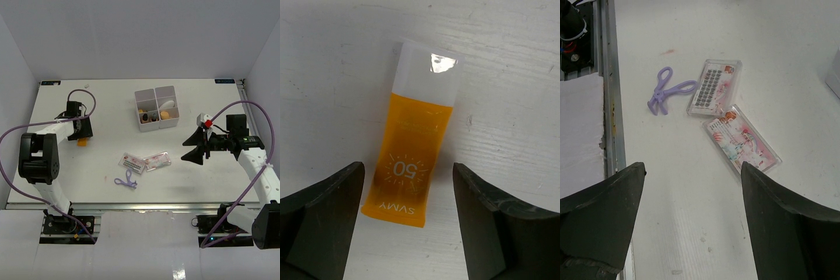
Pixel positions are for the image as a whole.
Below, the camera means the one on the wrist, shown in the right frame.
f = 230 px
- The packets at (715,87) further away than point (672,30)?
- No.
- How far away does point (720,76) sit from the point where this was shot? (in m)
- Approx. 0.395 m.
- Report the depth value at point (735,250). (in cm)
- Approx. 29.1 cm.
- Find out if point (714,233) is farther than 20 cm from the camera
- Yes.
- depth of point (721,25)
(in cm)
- Approx. 44.9 cm.
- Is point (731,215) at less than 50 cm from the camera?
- Yes.
